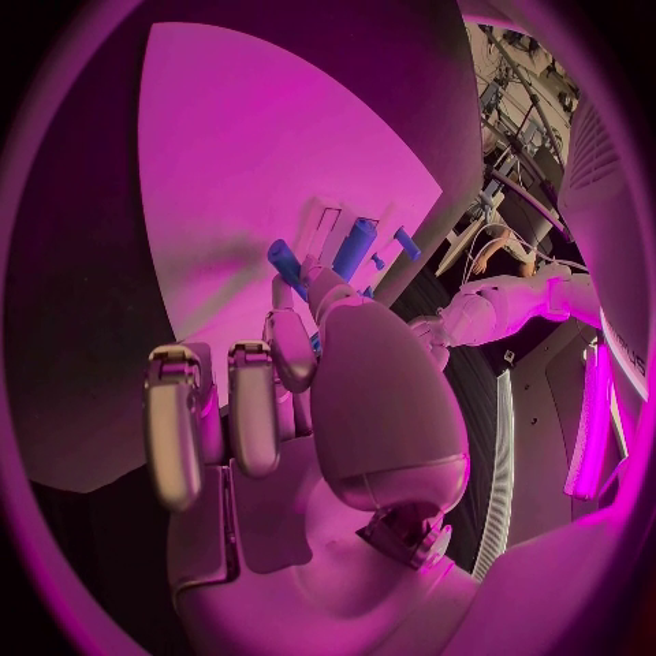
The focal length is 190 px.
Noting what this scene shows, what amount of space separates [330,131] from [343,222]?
0.205 ft

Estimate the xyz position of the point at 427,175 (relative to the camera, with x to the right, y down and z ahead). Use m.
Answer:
(0.141, -0.166, 0.198)

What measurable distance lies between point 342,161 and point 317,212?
0.037m

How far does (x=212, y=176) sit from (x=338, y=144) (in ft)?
0.272

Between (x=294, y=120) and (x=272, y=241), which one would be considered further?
(x=272, y=241)

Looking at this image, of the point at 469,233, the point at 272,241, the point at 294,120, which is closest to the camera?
the point at 294,120

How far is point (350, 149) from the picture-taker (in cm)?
11.2

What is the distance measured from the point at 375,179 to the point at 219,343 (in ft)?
0.664

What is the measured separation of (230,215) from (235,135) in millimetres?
38

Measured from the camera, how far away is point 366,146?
0.117 m

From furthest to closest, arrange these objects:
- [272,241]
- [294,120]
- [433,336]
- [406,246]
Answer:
[433,336] > [406,246] > [272,241] > [294,120]

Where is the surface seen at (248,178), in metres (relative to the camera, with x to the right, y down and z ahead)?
(-0.042, -0.067, 0.086)

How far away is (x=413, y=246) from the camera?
23.3 centimetres

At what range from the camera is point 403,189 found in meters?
0.188

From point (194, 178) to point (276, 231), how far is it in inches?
2.66

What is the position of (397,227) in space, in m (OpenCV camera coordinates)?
(0.106, -0.116, 0.242)

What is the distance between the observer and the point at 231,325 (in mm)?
169

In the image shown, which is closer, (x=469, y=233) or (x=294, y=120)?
(x=294, y=120)

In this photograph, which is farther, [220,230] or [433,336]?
[433,336]

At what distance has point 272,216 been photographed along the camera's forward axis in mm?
116

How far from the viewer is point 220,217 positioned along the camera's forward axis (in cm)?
9.1

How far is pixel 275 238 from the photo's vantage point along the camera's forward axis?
131mm

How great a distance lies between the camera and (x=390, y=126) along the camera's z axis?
11.3cm
